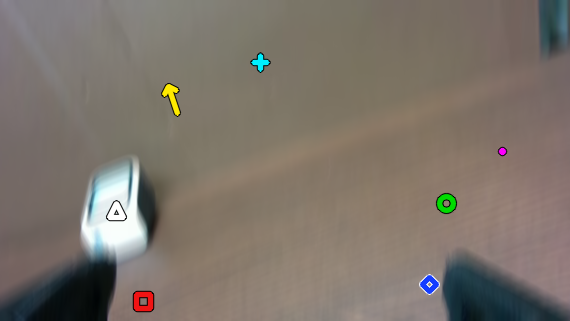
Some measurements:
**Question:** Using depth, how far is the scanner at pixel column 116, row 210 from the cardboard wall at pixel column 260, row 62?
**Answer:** 32.8 centimetres.

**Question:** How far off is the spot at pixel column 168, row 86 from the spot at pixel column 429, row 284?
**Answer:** 49.4 centimetres.

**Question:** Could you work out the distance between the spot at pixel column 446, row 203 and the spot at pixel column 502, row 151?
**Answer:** 11.6 centimetres.

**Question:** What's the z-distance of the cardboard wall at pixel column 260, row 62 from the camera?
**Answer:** 59.0 centimetres.

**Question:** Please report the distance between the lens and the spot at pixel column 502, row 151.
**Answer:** 42.5 centimetres.

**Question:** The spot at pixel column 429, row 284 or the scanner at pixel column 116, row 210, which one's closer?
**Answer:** The spot at pixel column 429, row 284.

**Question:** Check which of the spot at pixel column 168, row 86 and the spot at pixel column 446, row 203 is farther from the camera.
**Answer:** The spot at pixel column 168, row 86.

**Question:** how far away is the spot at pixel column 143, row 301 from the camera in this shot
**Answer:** 41.0 centimetres.

